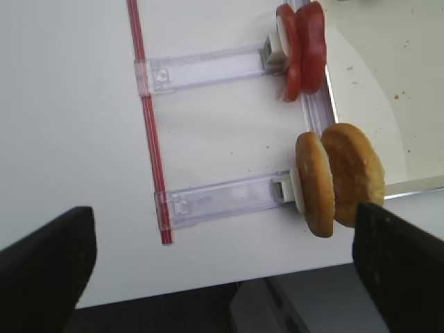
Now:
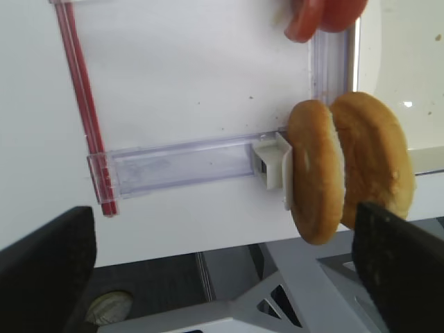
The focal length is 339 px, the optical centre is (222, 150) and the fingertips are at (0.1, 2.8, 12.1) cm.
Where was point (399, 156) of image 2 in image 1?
[365, 149]
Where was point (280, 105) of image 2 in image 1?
[289, 151]
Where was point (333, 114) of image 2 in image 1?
[323, 143]
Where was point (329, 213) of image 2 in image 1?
[323, 192]
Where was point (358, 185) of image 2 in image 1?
[347, 184]
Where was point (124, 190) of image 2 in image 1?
[178, 220]
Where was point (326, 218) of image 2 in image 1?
[322, 196]
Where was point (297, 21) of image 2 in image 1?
[287, 85]
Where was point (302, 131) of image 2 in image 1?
[302, 151]
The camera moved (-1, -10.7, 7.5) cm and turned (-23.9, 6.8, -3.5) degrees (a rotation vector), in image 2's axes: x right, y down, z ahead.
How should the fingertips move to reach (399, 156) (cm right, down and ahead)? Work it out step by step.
In image 1: (365, 149)
Lens distortion: small
Without the rotation = (365, 149) rotated by (23.9, -6.8, 3.5) degrees = (334, 10)
Shift in y = 10 − 156 = -146 px
Pixels from centre = 10 − 150 = -140 px
Depth = (focal length × move down − pixels from centre × move ahead) / shift = (339 × (-10.7) − (-140) × 7.5) / (-146) = (-3627.3 − (-1050)) / (-146) = -2577.3 / (-146) = 17.7 cm
Right of the camera = (x − centre x) × depth / focal length = (399 − 222) × 17.7 / 339 = 9.2 cm
Down from the camera = (y − centre y) × depth / focal length = (156 − 150) × 17.7 / 339 = 0.3 cm
Offset = (right, down, depth) − fingertips = (9.2, 0.3, 17.7) − (0.1, 2.8, 12.1) = (9.1, -2.5, 5.6) cm
Between the fingers? no
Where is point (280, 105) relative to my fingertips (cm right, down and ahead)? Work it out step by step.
In image 1: (289, 151)
Lens distortion: small
Without the rotation = (289, 151) rotated by (23.9, -6.8, 3.5) degrees = (256, 6)
Shift in y = 6 − 105 = -99 px
Pixels from centre = 6 − 150 = -144 px
Depth = (focal length × move down − pixels from centre × move ahead) / shift = (339 × (-10.7) − (-144) × 7.5) / (-99) = (-3627.3 − (-1080)) / (-99) = -2547.3 / (-99) = 25.7 cm
Right of the camera = (x − centre x) × depth / focal length = (280 − 222) × 25.7 / 339 = 4.4 cm
Down from the camera = (y − centre y) × depth / focal length = (105 − 150) × 25.7 / 339 = -3.4 cm
Offset = (right, down, depth) − fingertips = (4.4, -3.4, 25.7) − (0.1, 2.8, 12.1) = (4.3, -6.2, 13.6) cm
Between the fingers? no
